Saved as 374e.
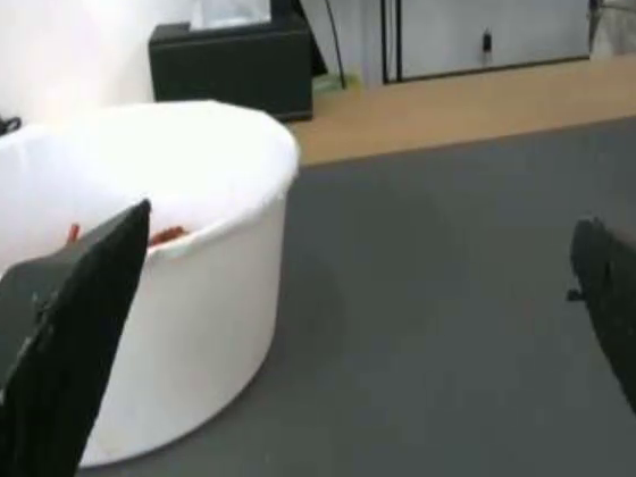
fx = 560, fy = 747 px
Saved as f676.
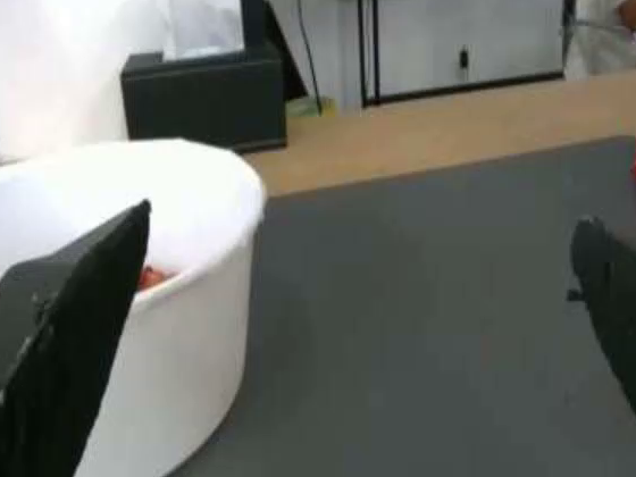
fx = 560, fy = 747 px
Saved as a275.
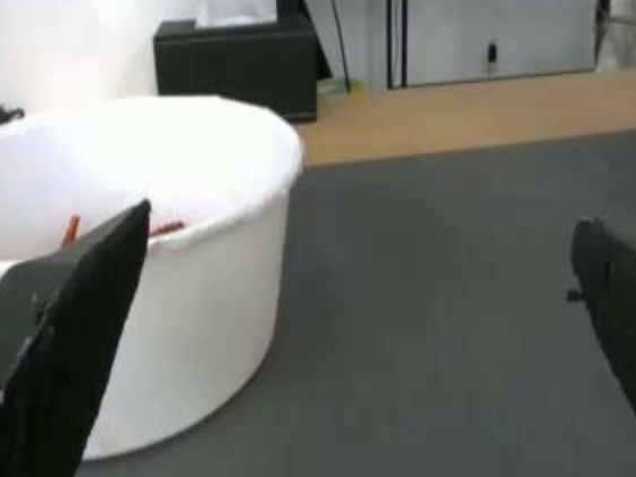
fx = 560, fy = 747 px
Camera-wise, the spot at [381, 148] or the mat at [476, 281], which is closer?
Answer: mat at [476, 281]
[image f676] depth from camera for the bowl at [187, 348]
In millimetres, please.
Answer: 264
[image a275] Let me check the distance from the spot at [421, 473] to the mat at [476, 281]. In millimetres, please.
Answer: 158
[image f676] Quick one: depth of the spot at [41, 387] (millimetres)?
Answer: 82
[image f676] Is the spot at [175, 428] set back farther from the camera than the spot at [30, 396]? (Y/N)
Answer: Y
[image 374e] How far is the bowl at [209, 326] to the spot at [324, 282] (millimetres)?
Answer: 144
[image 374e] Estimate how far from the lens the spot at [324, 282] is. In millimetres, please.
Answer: 397
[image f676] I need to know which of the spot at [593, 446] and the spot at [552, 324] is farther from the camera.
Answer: spot at [552, 324]
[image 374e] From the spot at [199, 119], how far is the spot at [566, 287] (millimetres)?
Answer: 275
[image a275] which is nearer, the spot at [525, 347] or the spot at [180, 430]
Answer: spot at [180, 430]
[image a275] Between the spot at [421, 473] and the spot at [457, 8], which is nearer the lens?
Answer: spot at [421, 473]
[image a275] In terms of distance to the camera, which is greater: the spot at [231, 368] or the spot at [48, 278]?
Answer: spot at [231, 368]
